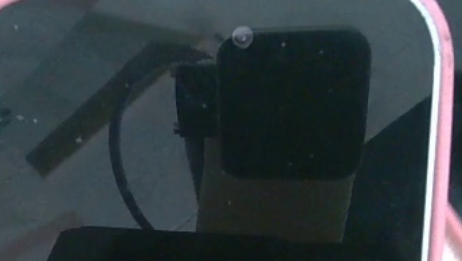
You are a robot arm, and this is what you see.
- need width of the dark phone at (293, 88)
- 0.8 inches.
